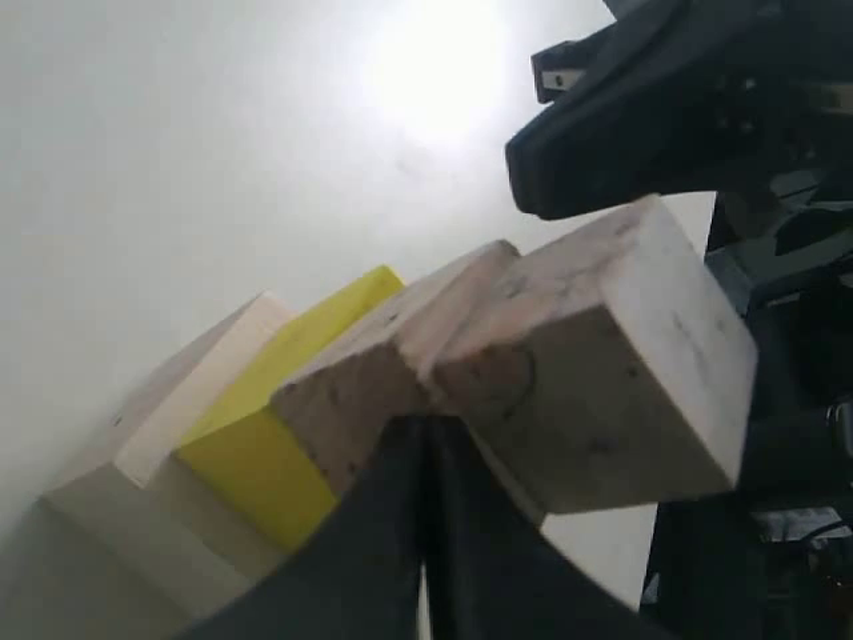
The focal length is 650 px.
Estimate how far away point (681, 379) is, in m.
0.103
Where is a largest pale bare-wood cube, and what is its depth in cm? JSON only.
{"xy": [600, 370], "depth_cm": 10.0}
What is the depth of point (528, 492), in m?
0.120
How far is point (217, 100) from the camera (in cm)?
34.5
